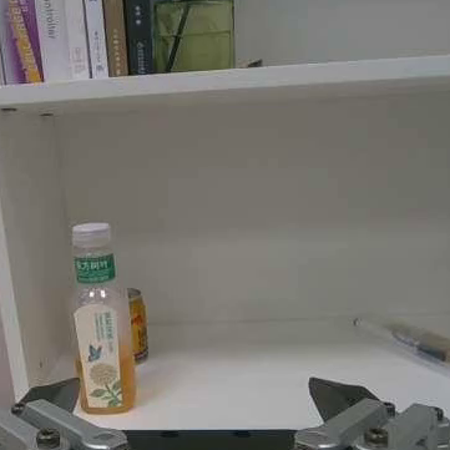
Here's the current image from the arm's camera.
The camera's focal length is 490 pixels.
Can you estimate how long the juice bottle at (100, 308) is? -> 20.2 cm
